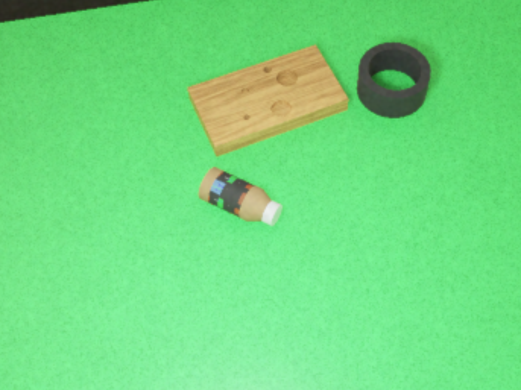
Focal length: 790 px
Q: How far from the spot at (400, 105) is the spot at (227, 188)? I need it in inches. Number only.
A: 10.9
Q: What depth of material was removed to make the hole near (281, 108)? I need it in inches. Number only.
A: 0.3
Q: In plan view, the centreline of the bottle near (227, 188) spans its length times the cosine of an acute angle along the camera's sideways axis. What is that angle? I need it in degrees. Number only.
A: 30
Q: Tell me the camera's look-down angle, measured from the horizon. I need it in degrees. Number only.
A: 59
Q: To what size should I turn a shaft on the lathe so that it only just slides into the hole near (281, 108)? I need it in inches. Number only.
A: 1.1
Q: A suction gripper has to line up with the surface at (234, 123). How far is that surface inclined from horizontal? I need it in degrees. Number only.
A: 0
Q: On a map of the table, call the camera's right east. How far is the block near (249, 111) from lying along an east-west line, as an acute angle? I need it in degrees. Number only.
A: 23
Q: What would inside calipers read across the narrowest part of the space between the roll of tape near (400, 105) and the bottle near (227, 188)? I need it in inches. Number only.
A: 8.3
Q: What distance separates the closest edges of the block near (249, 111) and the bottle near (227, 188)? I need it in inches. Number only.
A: 1.4
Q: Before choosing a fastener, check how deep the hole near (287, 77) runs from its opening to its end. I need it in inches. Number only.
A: 0.7
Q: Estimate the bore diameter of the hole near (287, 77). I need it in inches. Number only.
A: 1.2
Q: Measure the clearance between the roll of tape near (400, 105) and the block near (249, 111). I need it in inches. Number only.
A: 0.9
